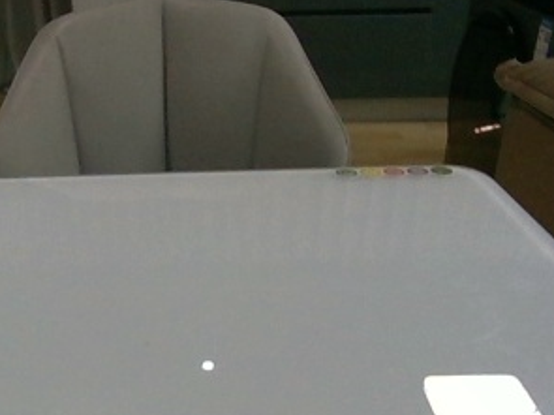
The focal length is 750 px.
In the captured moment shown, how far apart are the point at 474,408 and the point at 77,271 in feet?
1.19

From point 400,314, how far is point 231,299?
0.14 metres

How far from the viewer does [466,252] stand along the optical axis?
0.75 m

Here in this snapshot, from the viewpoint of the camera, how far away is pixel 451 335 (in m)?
0.61

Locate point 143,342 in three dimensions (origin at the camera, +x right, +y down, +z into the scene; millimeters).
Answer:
(-104, 106, 574)

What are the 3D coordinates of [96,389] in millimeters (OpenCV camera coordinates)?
(-128, 130, 513)

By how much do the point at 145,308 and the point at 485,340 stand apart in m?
0.27

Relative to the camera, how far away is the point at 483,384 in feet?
1.82

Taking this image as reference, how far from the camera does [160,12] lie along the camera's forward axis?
102.7 centimetres

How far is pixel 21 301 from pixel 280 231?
0.28m

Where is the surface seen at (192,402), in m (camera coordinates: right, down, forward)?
(-0.058, 0.136, 0.508)

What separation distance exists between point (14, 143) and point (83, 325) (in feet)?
1.32

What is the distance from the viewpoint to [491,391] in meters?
0.55

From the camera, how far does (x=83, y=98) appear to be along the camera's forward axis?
999mm

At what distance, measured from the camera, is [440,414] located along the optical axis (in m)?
0.52

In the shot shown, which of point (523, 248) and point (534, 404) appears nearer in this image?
point (534, 404)

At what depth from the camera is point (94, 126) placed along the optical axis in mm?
1009

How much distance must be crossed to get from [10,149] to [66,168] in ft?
0.30

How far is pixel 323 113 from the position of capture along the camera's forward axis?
99.8 centimetres
